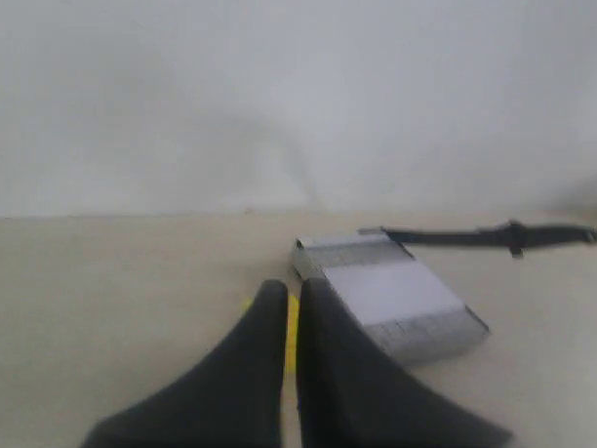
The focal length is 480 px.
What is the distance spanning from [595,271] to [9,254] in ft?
3.026

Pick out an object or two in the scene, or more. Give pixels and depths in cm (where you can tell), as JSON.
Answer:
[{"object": "blade", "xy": [477, 235], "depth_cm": 63.9}, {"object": "cube", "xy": [293, 328]}]

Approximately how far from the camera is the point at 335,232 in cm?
79.2

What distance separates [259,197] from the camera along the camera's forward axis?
2.594ft

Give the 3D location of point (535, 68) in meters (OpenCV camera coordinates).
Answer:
(0.424, -0.278, 0.857)

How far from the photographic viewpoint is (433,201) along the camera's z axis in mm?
977

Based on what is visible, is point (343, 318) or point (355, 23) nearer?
point (343, 318)

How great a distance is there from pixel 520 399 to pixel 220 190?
19.25 inches

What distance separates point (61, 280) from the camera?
22.46 inches

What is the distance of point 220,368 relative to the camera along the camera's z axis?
0.247 ft

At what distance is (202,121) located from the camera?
665 millimetres

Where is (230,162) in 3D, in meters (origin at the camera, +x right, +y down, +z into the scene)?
(-0.103, -0.093, 0.724)

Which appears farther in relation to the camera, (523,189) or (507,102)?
(523,189)

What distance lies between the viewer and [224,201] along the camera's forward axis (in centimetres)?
76.4

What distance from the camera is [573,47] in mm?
859

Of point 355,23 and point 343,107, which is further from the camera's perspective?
point 343,107

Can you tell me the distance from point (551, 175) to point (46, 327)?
40.40 inches

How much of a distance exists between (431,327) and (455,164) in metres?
0.449
